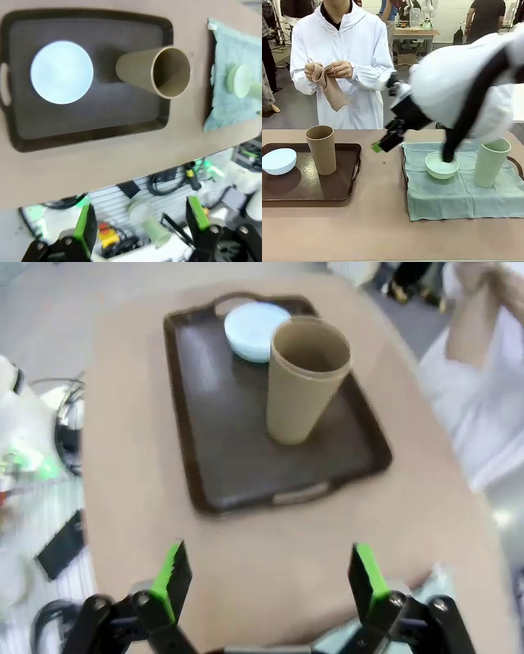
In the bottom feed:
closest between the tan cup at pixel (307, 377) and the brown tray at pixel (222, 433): The tan cup.
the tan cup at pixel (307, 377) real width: 77 mm.
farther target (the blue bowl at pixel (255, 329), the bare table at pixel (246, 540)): The blue bowl.
